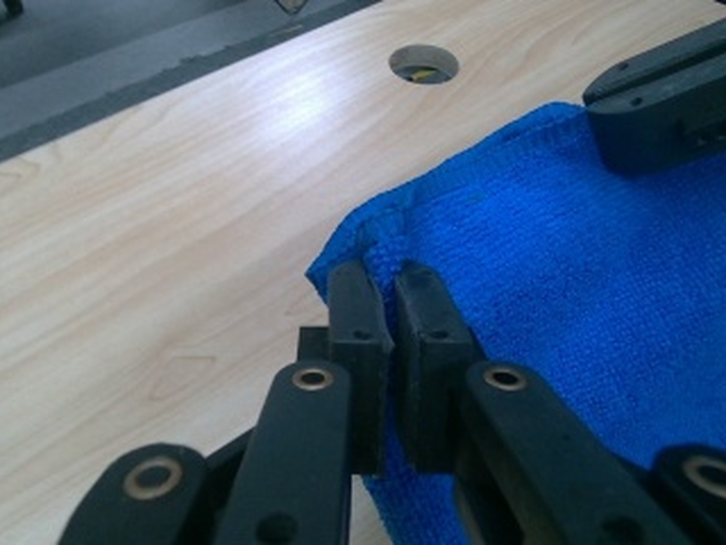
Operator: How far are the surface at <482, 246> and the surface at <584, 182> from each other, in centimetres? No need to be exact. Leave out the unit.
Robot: 4
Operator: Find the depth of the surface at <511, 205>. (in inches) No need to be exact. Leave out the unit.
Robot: 5
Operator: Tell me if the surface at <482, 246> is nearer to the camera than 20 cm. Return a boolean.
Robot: true
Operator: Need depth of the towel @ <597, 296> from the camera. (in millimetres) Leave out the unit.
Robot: 127
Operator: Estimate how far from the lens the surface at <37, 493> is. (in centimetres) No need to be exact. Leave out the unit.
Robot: 18
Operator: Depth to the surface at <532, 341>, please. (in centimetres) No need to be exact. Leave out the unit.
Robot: 12
